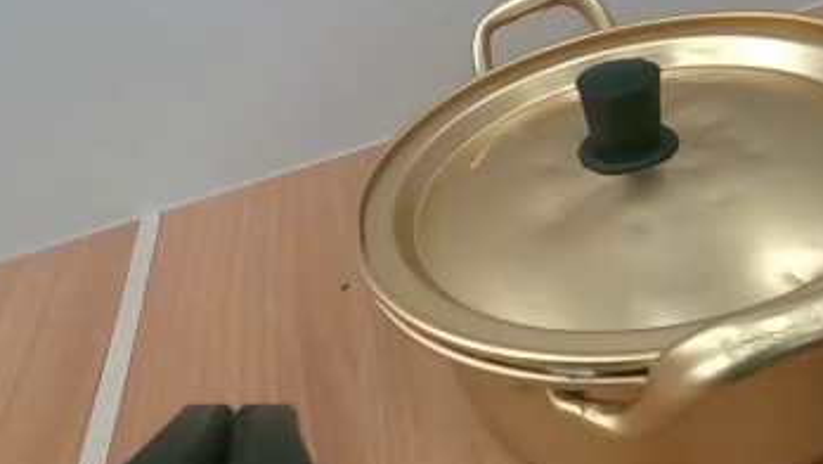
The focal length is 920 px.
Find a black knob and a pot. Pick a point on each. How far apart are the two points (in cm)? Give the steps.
Black knob: pixel (620, 91), depth ≈ 24.2 cm
Pot: pixel (668, 233), depth ≈ 22.7 cm
Gap across the image ≈ 3.8 cm
Depth gap = 24.2 − 22.7 = 1.5 cm
Distance = √(gap across the image² + depth gap²) = √(3.8² + 1.5²) = 4.1 cm
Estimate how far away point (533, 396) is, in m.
0.227
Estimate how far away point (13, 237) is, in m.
0.499
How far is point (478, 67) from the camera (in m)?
0.341
